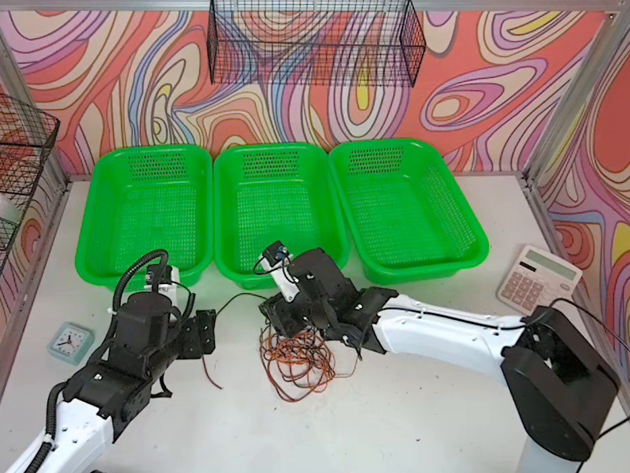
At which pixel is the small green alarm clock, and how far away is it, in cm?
(69, 342), 91.9 cm
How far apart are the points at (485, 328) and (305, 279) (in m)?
0.246
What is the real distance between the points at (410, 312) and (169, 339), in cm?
33.3
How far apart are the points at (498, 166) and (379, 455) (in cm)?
82.7
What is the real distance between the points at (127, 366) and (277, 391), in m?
0.342
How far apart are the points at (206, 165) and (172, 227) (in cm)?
16.1
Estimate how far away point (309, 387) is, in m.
0.885
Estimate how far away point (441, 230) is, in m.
1.116
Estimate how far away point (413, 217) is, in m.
1.150
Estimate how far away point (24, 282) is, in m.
1.087
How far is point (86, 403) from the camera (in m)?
0.548
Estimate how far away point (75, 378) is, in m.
0.575
